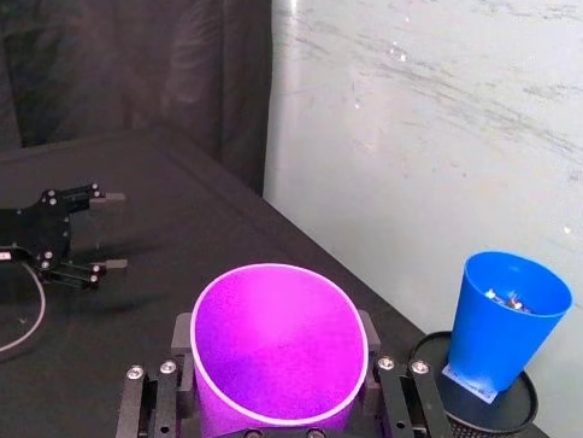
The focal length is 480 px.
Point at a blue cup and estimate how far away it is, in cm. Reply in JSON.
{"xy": [525, 315], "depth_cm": 27.8}
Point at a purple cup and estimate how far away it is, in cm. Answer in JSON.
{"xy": [277, 334], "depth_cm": 16.8}
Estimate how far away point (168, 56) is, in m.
0.897
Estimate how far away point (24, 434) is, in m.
0.377
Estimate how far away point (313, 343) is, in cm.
16.3
